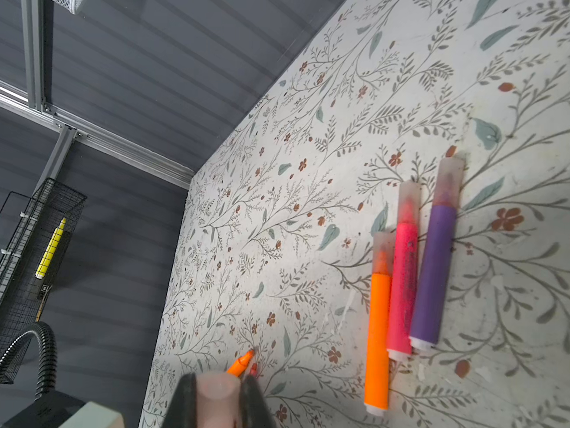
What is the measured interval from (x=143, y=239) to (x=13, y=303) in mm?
331

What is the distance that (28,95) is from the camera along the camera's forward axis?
624 millimetres

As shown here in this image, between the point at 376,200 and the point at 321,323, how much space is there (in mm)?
125

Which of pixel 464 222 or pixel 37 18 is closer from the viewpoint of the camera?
pixel 464 222

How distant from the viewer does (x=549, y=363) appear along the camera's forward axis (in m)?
0.186

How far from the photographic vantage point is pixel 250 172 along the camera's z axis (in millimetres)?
552

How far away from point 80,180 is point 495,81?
2.736 feet

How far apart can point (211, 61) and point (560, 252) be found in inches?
23.68

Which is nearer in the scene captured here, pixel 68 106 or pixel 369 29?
pixel 369 29

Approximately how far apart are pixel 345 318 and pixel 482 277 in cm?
11.0

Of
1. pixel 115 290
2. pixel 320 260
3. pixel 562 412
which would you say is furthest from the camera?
pixel 115 290

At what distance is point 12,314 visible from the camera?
515 mm

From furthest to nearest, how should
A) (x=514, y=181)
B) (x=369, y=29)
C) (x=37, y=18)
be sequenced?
(x=37, y=18), (x=369, y=29), (x=514, y=181)

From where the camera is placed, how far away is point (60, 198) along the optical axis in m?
0.639

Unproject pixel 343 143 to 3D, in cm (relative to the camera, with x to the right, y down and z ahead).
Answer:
(6.4, -7.8, 37.5)

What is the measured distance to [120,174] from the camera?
78.2cm

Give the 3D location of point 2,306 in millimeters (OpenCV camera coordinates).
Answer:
(-604, 186, 505)

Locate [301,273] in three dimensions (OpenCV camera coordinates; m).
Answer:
(0.016, 0.066, 0.352)

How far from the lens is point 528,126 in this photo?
0.236m

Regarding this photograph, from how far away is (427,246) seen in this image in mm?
241

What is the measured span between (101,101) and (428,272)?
792 millimetres

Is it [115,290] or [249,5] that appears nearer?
[249,5]

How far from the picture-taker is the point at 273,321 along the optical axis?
1.185 ft
